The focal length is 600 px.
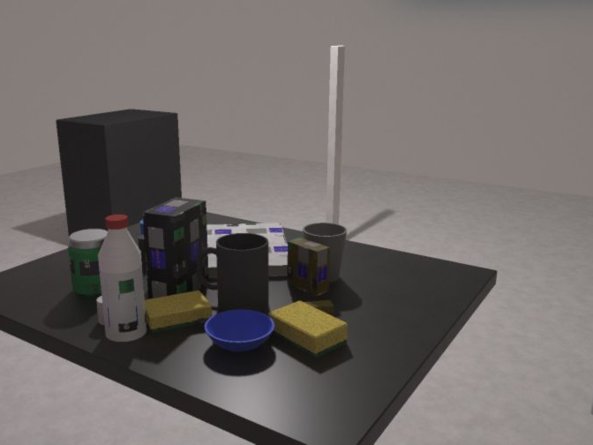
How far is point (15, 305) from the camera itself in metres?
0.954

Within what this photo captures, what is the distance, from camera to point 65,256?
116.6cm

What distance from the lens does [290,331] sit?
2.766 ft

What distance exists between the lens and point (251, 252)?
0.911m

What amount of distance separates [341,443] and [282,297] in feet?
1.241

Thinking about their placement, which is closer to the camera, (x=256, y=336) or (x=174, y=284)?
(x=256, y=336)

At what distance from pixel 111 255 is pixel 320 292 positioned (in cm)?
36.6

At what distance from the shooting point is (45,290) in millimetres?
1012

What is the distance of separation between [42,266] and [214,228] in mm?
358

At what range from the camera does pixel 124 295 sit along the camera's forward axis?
827 mm

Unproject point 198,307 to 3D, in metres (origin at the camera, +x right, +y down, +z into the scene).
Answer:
(-0.149, 0.129, 0.896)

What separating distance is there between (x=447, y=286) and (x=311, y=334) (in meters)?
0.345

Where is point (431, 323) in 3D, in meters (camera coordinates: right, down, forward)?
(0.205, 0.154, 0.922)

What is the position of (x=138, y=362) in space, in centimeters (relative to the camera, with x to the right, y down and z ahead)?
(-21.4, 18.9, 79.5)

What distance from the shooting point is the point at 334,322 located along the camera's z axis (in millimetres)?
848

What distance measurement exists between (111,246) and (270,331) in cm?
24.9

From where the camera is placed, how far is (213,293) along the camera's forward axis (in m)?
1.011

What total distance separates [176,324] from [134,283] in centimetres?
9.8

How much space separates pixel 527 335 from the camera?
2.649 metres
